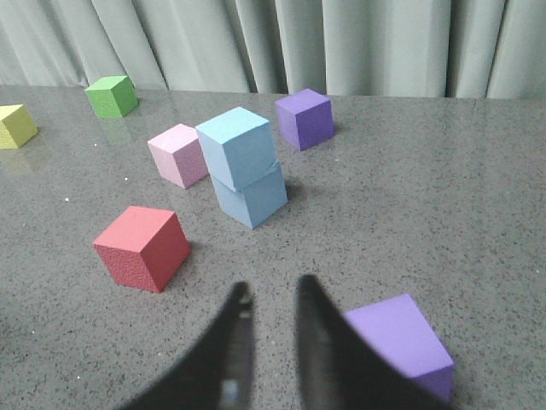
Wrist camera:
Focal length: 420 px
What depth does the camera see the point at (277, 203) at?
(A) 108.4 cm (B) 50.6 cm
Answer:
B
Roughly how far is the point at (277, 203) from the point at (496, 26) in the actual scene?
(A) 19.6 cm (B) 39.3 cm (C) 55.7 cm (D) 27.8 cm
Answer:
B
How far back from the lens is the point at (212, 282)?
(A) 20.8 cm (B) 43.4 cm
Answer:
B
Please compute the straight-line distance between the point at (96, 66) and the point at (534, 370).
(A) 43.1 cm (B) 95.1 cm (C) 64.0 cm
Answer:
B
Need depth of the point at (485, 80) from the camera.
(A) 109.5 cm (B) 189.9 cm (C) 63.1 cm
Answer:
C
